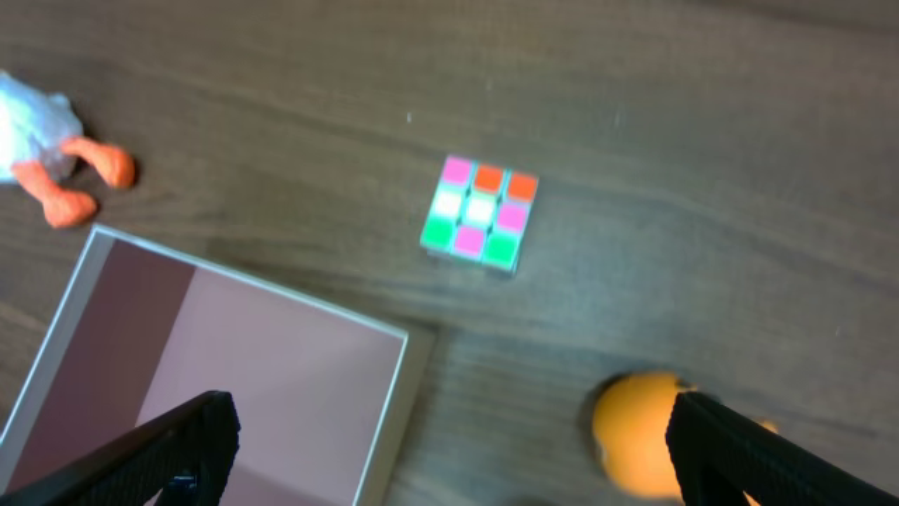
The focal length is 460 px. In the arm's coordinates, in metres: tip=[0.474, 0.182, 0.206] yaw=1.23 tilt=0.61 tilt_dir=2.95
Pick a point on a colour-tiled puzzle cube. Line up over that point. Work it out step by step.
Colour-tiled puzzle cube: at (479, 212)
Spot straight below the gripper: (480, 360)
Error right in the picture ≈ 0.003 m
Error up in the picture ≈ 0.085 m
Picture right, in the arm's axes = (cos(yaw), sin(yaw)) = (cos(1.23), sin(1.23)) = (0.334, 0.942)
Picture up, in the arm's axes = (-sin(yaw), cos(yaw)) = (-0.942, 0.334)
Move = error right · picture right + error up · picture up = 0.003 · (0.334, 0.942) + 0.085 · (-0.942, 0.334) = (-0.079, 0.031) m
New position = tip + move = (0.474, 0.182) + (-0.079, 0.031) = (0.395, 0.213) m
Distance to move = √((-0.079)² + 0.031²) = 0.085 m
Lined up before the move (within 0.02 m)? 0.085 ≥ 0.02, so no
